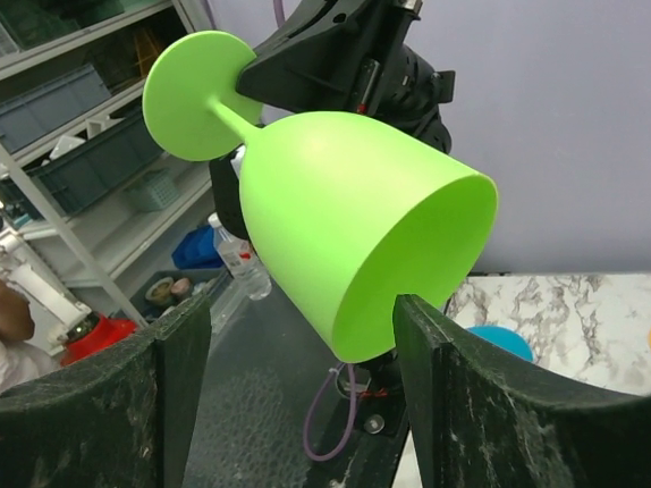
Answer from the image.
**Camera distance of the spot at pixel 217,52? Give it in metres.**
0.234 m.

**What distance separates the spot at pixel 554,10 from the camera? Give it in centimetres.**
55.9 cm.

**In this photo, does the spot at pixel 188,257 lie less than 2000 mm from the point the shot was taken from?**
Nope.

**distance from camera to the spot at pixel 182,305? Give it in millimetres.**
128 mm.

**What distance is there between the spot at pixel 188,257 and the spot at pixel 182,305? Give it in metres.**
2.655 m.

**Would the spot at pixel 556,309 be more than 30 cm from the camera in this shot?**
Yep.

